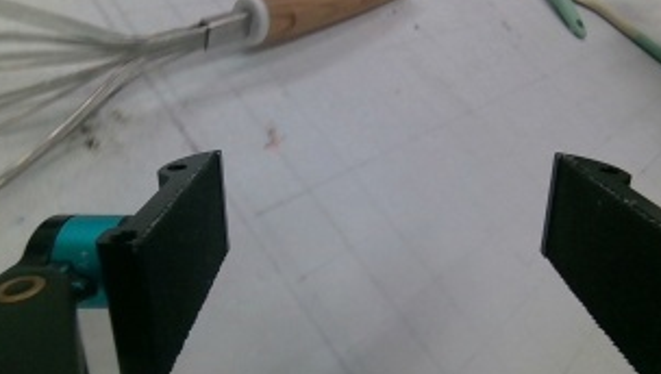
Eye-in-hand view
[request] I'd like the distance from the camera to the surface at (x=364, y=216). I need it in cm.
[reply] about 16.2 cm
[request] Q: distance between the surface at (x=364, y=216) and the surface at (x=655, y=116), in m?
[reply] about 0.238 m
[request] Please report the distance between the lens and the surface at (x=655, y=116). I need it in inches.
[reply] about 11.4 in
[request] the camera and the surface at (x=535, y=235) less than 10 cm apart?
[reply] no
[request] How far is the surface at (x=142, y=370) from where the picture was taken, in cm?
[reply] about 6.9 cm
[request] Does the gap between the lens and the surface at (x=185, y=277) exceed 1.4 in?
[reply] yes
